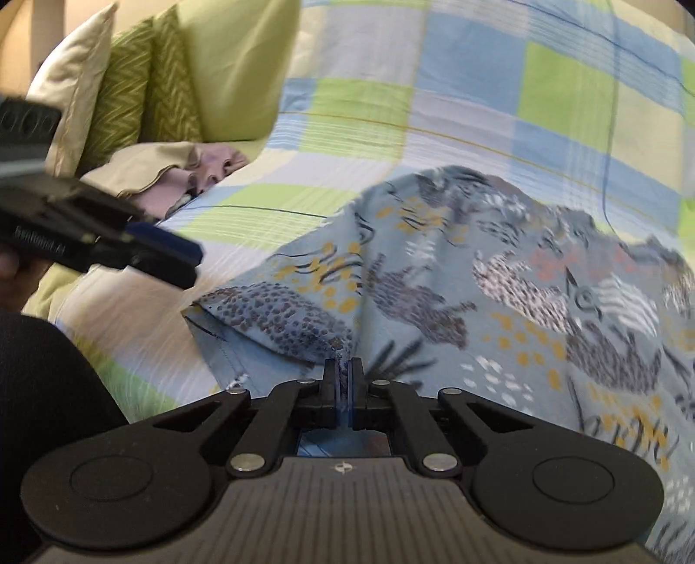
From this vantage point, how far off is the garment seen at 500,282? Round it.
=> 9 in
What's the depth of the spot at 371,277 in this frame? Round it.
=> 9 in
Need depth of the spot at 183,439 from the camera. Round it.
=> 2 in
